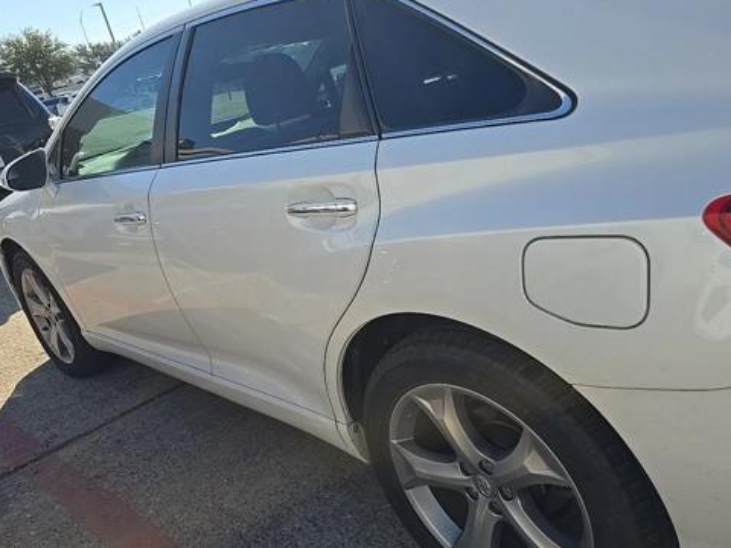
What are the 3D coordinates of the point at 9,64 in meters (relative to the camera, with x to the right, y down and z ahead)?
(-28.90, -17.02, 60.81)

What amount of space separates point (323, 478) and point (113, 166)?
4.93 ft

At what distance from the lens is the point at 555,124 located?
1535 millimetres

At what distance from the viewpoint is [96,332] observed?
11.9 ft

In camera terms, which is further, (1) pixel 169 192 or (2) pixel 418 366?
(1) pixel 169 192

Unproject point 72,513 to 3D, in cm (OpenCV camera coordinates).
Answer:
(-117, 95, 296)

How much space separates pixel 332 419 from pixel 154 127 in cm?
131

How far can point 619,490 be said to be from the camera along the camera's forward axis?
62.0 inches

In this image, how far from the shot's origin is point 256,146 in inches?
90.2

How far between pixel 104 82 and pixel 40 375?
81.0 inches

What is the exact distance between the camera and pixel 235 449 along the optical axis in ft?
10.3

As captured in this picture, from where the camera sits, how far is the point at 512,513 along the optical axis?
1.87 meters

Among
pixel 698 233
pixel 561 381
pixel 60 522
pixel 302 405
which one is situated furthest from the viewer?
pixel 60 522

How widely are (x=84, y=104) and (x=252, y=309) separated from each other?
1.62 metres

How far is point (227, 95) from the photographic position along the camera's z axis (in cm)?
253

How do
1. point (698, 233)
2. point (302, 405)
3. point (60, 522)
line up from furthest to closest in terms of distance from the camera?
point (60, 522)
point (302, 405)
point (698, 233)

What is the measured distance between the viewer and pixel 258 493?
9.23ft

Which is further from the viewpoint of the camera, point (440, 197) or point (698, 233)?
point (440, 197)

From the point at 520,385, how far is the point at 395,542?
3.40 ft

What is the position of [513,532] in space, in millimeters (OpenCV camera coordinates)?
(393, 682, 1981)

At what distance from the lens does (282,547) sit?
2.51 meters

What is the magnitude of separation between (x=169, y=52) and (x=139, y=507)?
1.74 m
